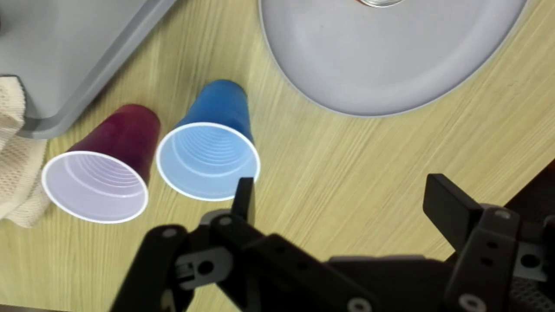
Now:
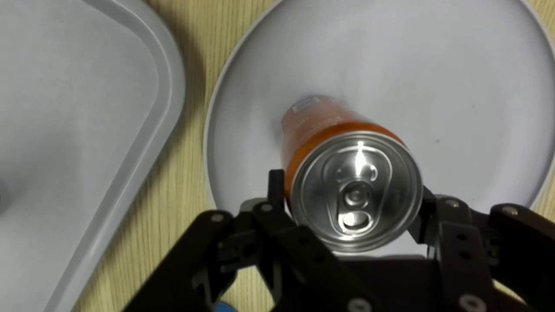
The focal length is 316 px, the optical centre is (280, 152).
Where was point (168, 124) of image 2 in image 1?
out of view
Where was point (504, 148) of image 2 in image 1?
[476, 20]
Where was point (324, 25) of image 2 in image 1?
out of view
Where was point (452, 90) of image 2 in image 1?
out of view
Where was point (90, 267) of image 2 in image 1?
[154, 18]
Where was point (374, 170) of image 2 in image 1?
out of view
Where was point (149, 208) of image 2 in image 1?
out of view
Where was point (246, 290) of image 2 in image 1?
[257, 81]
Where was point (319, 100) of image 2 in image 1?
out of view
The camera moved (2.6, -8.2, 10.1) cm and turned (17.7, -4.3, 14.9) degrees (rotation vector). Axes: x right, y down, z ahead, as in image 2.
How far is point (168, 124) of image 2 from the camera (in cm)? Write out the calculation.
Match in image 1: out of view, so can't triangulate
Depth ~ 20.5 cm
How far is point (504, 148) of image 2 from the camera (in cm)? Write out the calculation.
Match in image 1: (476, 20)
Lens distortion: small
Without the rotation = (476, 20) rotated by (-17.7, 4.3, -14.9) degrees = (462, 75)
Parallax in y = 75 - 148 = -73 px
Pixels from centre = 75 - 152 = -77 px
Depth = (focal length * move down - pixels from centre * move ahead) / parallax = (316 * (-8.2) - (-77) * 10.1) / (-73) = (-2591.2 - (-777.7)) / (-73) = -1813.5 / (-73) = 24.8 cm
